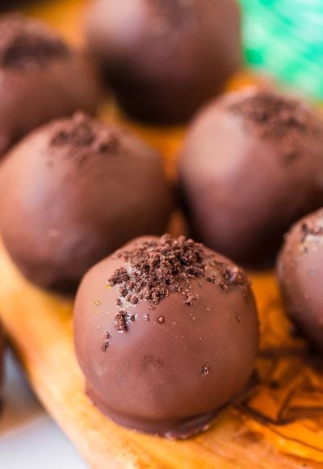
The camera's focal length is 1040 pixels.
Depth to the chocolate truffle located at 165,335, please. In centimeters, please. 16.9 cm
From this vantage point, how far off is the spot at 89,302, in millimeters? 176 mm
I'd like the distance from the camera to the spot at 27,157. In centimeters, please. 20.1 cm
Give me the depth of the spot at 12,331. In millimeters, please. 201 mm
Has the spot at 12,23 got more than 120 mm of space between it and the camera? Yes
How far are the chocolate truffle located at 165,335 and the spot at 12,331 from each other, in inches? 1.7 in
